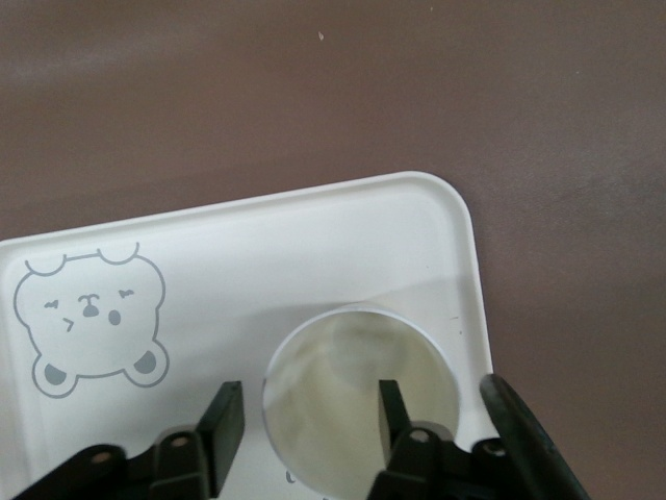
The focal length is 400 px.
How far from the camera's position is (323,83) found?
0.779ft

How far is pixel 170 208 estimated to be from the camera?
249 mm

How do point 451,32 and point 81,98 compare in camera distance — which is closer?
point 451,32

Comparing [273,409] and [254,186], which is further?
[254,186]

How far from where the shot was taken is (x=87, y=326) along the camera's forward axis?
253mm

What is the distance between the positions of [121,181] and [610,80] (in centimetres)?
29.3

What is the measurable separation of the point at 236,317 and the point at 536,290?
0.573 ft

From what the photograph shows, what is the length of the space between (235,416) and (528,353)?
16.7 centimetres

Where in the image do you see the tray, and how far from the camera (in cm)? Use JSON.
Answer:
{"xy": [260, 250], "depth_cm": 24.0}

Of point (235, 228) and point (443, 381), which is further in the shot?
point (235, 228)

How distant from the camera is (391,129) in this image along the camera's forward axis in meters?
0.23

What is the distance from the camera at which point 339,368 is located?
8.75 inches

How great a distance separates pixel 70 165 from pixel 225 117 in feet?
0.35

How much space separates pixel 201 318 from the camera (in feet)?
0.80

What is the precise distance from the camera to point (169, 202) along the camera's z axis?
0.815ft

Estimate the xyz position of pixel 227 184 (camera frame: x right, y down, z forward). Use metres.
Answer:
(-0.066, -0.041, 0.244)

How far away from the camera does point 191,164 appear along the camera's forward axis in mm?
247

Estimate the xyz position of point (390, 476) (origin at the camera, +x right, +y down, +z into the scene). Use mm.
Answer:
(12, 51, 90)
